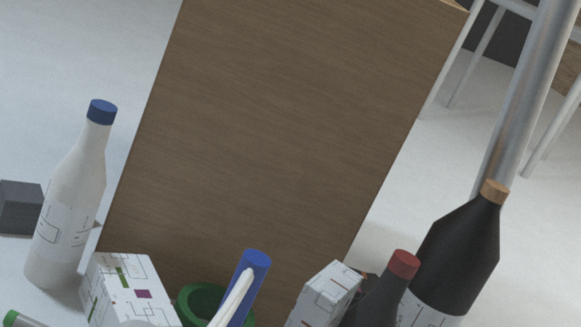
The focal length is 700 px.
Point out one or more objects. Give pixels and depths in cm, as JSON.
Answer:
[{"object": "bottle", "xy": [455, 262], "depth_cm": 79.3}, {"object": "block", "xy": [20, 207], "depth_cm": 86.6}]

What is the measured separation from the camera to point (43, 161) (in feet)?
3.523

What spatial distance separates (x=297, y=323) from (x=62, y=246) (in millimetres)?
286

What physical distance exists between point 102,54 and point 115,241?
33.68 inches

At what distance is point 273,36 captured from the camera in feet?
2.507

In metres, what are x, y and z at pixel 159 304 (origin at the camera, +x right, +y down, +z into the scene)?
(-0.145, 0.157, 0.773)

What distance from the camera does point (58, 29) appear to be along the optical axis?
164.3cm

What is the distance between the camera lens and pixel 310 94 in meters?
0.790

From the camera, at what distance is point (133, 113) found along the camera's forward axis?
1380 mm

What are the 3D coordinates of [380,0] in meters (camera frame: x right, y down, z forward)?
(0.097, -0.176, 0.750)

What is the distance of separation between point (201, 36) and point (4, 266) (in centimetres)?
35.9

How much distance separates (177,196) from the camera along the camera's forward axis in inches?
33.02

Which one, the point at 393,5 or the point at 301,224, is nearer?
the point at 393,5

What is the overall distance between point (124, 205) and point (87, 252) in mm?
115

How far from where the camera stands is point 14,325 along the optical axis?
0.728m

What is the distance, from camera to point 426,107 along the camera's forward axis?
2267mm

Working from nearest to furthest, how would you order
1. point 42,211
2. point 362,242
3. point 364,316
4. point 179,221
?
point 364,316 → point 42,211 → point 179,221 → point 362,242

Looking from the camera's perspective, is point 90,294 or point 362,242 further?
point 362,242
